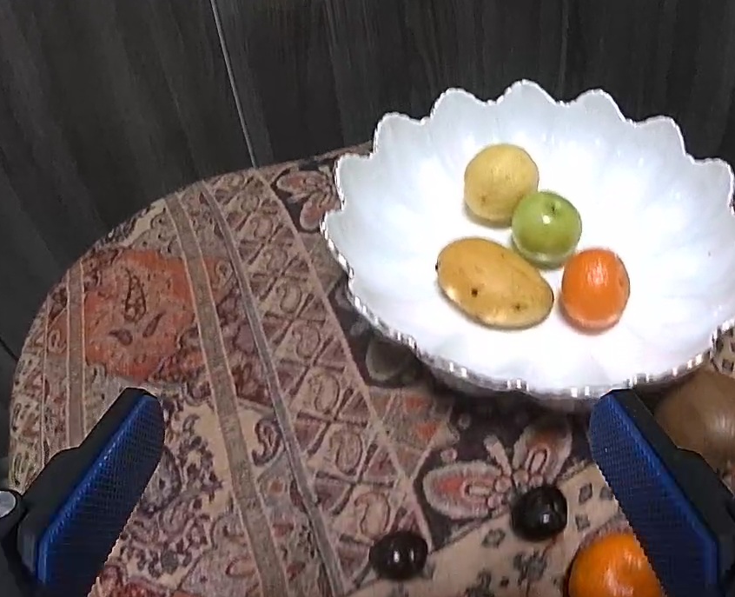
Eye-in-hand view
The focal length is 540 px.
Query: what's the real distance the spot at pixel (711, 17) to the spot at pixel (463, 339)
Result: Approx. 42.2 centimeters.
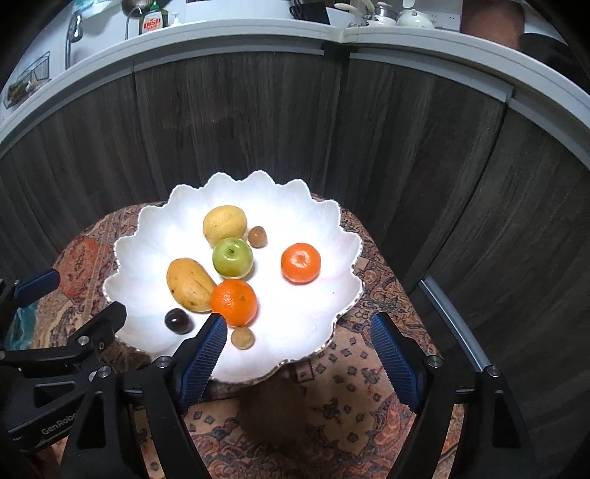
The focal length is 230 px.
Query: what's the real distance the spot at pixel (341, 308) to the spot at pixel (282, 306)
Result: Approx. 7.6 centimeters.
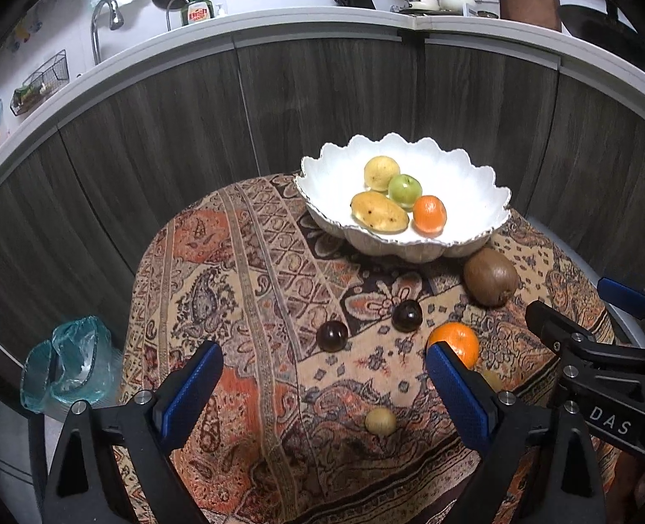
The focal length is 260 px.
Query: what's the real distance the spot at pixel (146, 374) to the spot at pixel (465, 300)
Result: Approx. 33.7 centimeters.
